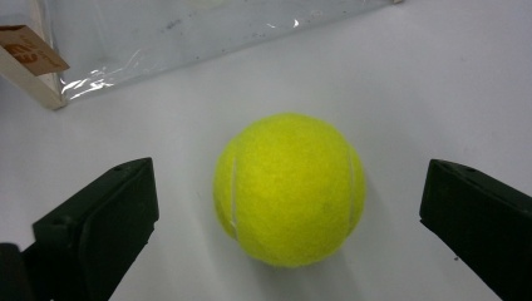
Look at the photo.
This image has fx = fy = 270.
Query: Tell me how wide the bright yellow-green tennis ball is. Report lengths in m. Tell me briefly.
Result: 0.060 meters wide.
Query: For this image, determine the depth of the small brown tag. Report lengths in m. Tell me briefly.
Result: Approximately 0.134 meters.
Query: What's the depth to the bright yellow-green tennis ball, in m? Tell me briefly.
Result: 0.093 meters from the camera.
